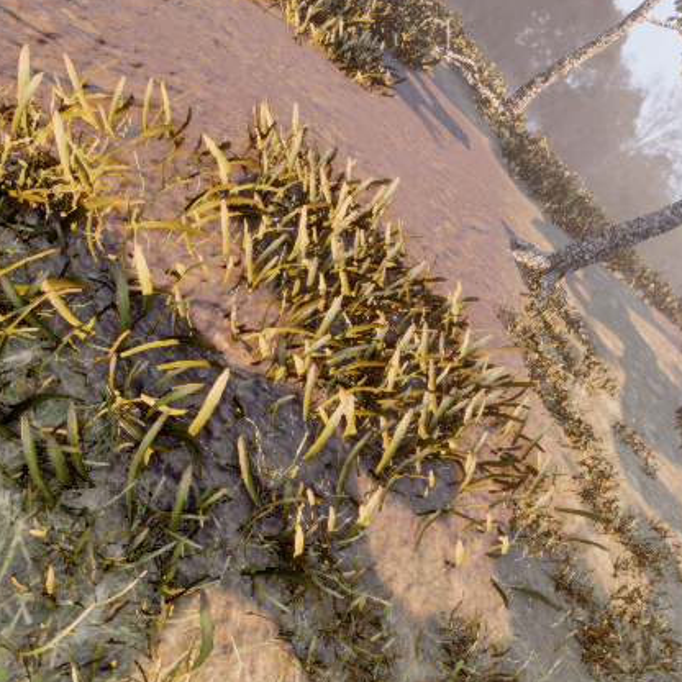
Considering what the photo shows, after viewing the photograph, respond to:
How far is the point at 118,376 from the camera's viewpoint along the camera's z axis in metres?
4.10

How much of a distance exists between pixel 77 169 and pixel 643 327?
70.3ft

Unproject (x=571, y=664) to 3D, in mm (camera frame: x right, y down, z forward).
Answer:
(2702, 3816, 5976)

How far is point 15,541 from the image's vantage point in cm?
298

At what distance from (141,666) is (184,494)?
3.41 ft

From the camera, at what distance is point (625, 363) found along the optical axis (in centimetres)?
1605

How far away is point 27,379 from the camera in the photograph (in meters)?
3.58

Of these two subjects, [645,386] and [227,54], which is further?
[645,386]

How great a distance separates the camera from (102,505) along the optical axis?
3.44 metres

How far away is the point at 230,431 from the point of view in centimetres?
457

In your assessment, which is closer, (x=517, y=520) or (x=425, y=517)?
(x=425, y=517)

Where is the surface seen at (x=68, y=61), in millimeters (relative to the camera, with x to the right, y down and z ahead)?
(-2667, -2705, 5256)

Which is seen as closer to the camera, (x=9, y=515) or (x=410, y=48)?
(x=9, y=515)

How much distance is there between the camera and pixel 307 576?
12.6 feet

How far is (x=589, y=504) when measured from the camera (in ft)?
28.9

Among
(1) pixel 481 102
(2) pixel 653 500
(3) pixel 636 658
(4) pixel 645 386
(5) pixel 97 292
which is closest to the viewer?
(5) pixel 97 292

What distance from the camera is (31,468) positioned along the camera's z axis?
2.98m

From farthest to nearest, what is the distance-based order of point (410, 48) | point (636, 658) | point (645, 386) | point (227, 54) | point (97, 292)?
point (410, 48), point (645, 386), point (227, 54), point (636, 658), point (97, 292)

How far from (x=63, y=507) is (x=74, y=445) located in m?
0.40

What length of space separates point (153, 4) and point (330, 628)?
916 centimetres

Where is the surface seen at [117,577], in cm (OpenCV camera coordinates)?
(-144, 153, 324)

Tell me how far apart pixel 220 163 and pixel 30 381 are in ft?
10.8

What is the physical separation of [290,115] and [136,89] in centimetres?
336
